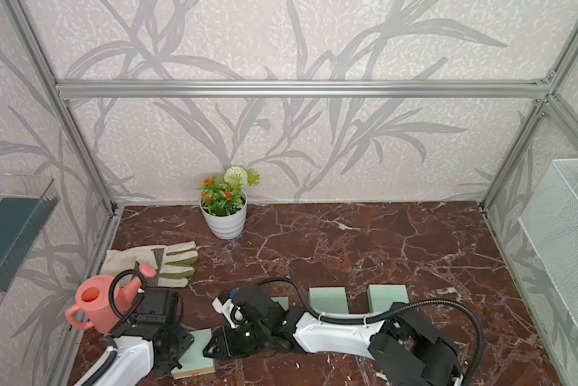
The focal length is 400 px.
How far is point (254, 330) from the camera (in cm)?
79.1
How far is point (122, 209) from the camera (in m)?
1.241
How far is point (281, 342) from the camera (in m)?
0.714
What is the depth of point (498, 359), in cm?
91.7
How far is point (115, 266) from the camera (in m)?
1.085
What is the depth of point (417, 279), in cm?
106.1
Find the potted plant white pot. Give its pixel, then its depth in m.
(224, 200), 1.024 m
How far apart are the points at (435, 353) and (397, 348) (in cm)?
6.6
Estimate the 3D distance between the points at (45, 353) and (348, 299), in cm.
74.9
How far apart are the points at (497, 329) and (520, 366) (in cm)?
9.7
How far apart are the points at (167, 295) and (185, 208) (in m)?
0.546
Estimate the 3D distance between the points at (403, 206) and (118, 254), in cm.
85.4
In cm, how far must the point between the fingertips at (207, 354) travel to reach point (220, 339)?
9.7
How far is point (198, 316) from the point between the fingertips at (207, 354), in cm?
13.9
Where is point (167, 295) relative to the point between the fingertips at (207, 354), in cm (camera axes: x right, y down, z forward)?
-4.6, -15.2, -14.5
